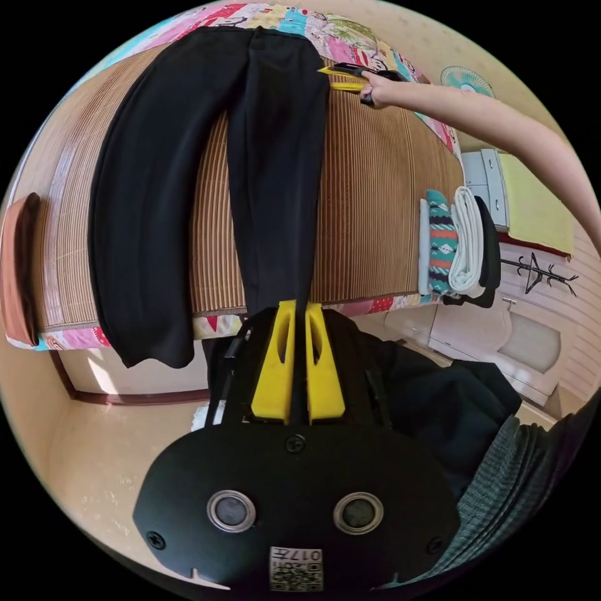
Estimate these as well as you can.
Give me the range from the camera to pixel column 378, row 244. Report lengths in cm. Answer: The camera is 43.2 centimetres from pixel column 378, row 244.
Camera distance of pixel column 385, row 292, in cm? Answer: About 48.9 centimetres from the camera.
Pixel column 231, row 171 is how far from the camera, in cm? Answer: About 23.1 centimetres.
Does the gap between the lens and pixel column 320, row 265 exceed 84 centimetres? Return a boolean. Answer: false
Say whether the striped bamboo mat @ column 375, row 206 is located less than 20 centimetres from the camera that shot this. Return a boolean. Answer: false
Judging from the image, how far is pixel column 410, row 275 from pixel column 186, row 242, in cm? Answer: They're about 64.1 centimetres apart.
